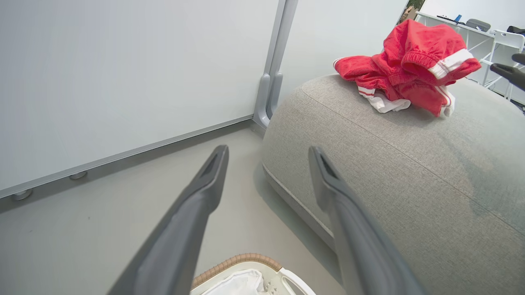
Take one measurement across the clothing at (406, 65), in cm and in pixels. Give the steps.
Physical size ≈ 12.7 cm
Opposite edges: (399, 99), (417, 22)
Size in the image = √((417 - 399)² + (99 - 22)²) = 79 px
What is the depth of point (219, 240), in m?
0.46
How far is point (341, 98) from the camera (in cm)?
38.6
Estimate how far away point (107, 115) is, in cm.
42.8
